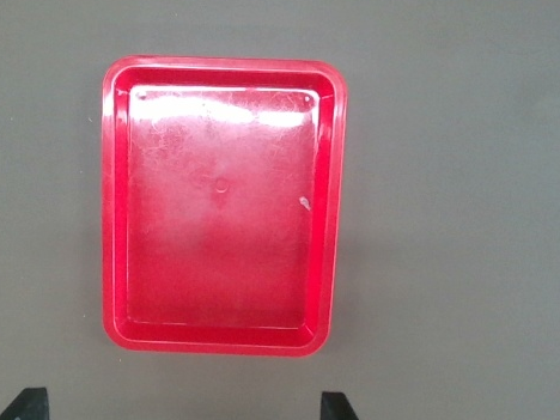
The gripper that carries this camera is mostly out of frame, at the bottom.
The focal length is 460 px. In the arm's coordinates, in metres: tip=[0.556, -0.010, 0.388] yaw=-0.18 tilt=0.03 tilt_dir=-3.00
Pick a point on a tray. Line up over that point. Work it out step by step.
Tray: at (223, 150)
Where the gripper would land: (218, 241)
Error right in the picture ~ 0.007 m
Error up in the picture ~ 0.107 m
Picture right, in the arm's axes = (cos(yaw), sin(yaw)) = (cos(-0.18), sin(-0.18)) = (0.984, -0.179)
Picture up, in the arm's axes = (-sin(yaw), cos(yaw)) = (0.179, 0.984)
Move = error right * picture right + error up * picture up = 0.007 * (0.984, -0.179) + 0.107 * (0.179, 0.984) = (0.026, 0.104) m
New position = tip + move = (0.556, -0.010) + (0.026, 0.104) = (0.582, 0.094) m
Length of the move = sqrt(0.026**2 + 0.104**2) = 0.107 m
Lined up before moving (within 0.02 m)? 0.107 >= 0.02, so no
